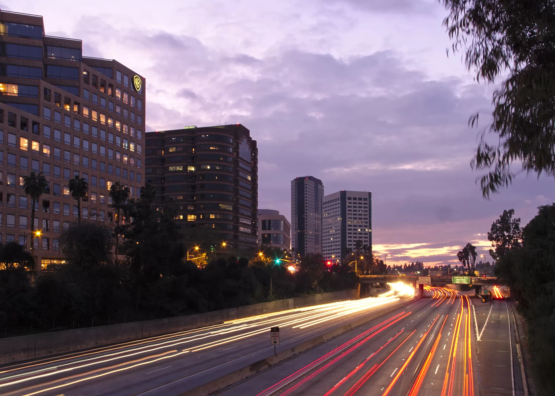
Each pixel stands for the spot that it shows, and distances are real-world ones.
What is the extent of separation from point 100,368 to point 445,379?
2030 cm

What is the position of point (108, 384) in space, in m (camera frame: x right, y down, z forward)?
(-8.69, 9.56, 24.80)

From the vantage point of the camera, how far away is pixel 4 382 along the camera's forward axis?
25.5 metres

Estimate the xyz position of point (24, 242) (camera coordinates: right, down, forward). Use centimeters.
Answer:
(-3524, 624, 6738)

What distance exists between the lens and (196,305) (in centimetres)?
6109

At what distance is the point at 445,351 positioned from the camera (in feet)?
122

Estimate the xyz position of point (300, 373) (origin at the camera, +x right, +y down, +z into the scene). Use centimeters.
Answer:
(132, 996, 2736)

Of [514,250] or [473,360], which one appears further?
[514,250]

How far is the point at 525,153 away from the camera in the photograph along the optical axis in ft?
42.8

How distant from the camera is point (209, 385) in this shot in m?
22.0

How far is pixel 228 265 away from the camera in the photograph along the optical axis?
78688mm

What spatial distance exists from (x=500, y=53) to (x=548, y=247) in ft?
77.6

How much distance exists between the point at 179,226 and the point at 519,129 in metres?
57.4

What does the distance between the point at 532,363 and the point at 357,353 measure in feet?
42.5

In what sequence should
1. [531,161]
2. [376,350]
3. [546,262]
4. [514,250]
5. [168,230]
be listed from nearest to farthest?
[531,161] < [546,262] < [376,350] < [514,250] < [168,230]

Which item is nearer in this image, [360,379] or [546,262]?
[360,379]

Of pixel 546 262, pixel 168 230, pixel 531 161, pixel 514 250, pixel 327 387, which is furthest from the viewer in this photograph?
pixel 168 230

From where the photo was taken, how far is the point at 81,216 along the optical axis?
78.1 metres

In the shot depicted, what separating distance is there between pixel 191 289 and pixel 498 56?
5179cm

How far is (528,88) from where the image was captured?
1262 centimetres

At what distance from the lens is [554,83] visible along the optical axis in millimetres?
12391

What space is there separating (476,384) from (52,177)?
230 ft

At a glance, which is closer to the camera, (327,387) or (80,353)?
(327,387)
